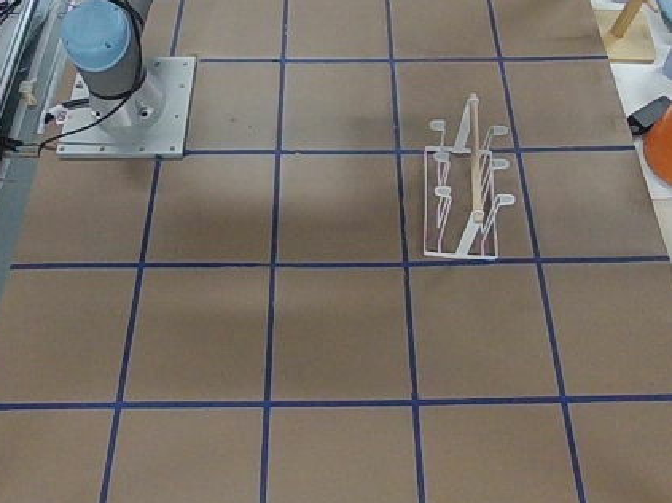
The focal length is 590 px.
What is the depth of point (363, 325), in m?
1.005
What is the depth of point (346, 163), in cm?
116.8
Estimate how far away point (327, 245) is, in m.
1.078
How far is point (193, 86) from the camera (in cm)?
125.8
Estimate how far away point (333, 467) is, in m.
0.901
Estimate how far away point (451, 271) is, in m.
1.053
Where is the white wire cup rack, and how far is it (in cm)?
(459, 198), 111.8 cm
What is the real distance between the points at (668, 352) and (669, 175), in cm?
39.4
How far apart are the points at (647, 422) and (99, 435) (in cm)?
86.2
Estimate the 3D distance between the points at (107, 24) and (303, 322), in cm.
62.1
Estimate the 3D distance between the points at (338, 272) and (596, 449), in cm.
49.2
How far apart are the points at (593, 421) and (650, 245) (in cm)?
34.0
